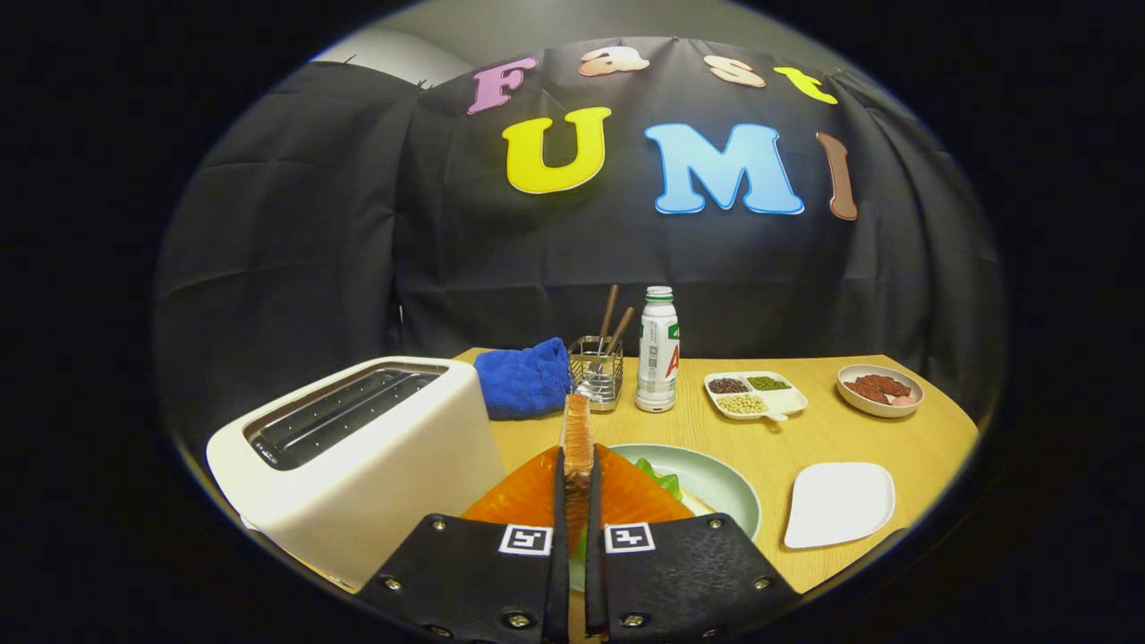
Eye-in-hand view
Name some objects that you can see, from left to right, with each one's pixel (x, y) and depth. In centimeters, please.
- yellow letter: [527, 172]; 67.5 cm
- blue towel: [535, 381]; 42.7 cm
- white bottle: [659, 358]; 40.4 cm
- light green plate: [707, 478]; 23.9 cm
- blue letter: [750, 150]; 48.9 cm
- white divided dish: [778, 404]; 36.9 cm

